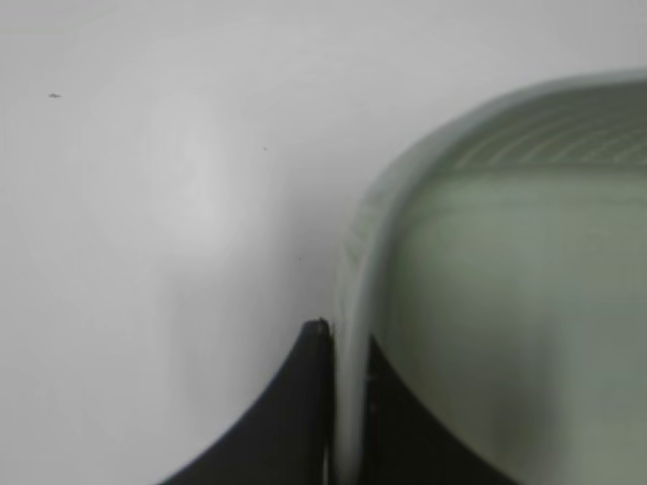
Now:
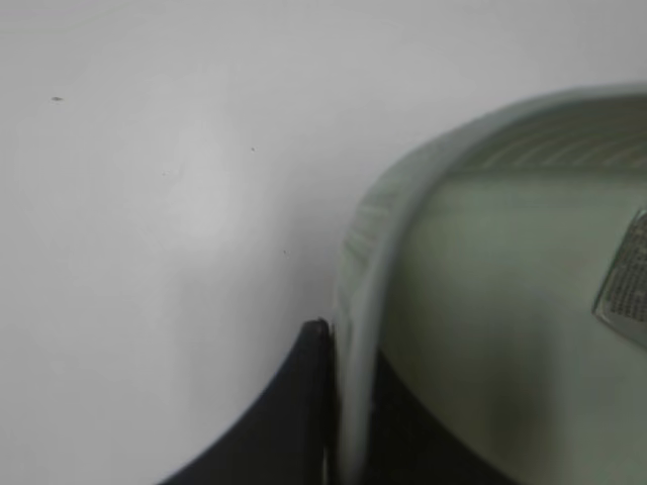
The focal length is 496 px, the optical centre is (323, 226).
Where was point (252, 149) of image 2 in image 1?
[271, 149]
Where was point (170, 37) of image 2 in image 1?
[180, 26]
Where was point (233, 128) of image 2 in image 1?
[250, 127]
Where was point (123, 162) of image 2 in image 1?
[130, 165]
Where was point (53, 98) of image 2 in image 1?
[50, 95]
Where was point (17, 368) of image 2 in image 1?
[18, 392]
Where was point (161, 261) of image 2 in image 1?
[173, 274]
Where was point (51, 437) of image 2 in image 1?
[56, 465]
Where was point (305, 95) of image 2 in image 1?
[330, 89]
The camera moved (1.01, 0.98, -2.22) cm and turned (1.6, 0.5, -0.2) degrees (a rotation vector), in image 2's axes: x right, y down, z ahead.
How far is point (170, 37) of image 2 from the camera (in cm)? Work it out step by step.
In image 1: (180, 26)
Lens distortion: small
Without the rotation = (180, 26) rotated by (-1.6, -0.5, 0.2) degrees = (178, 41)
Disparity in x = 178 - 170 = 8 px, too small to triangulate
Estimated depth ≈ 22.7 cm
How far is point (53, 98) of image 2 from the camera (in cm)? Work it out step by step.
In image 1: (50, 95)
Lens distortion: small
Without the rotation = (50, 95) rotated by (-1.6, -0.5, 0.2) degrees = (47, 108)
Disparity in y = 108 - 98 = 10 px
Pixels from centre = 108 - 226 = -118 px
Depth = (focal length × move down - pixels from centre × move ahead) / disparity = (496 × 0.98 - (-118) × (-2.22)) / 10 = (486.08 - 261.96) / 10 = 224.12 / 10 = 22.4 cm
